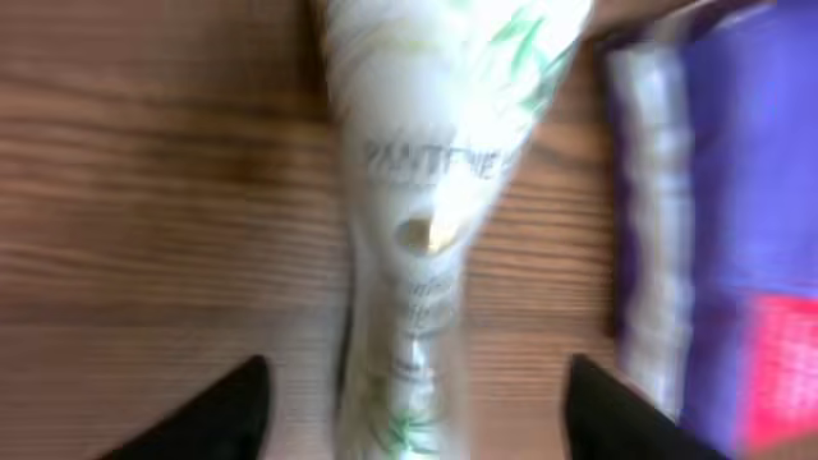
Input: To move the pouch @ (729, 230) off the picture by the shortest route, should it be slid left or right? Answer in JSON.
Output: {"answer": "right"}
Input: After a horizontal flip of this photo, the pouch @ (729, 230) would be on which side of the gripper: left or right? Answer in JSON.
Output: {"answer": "left"}
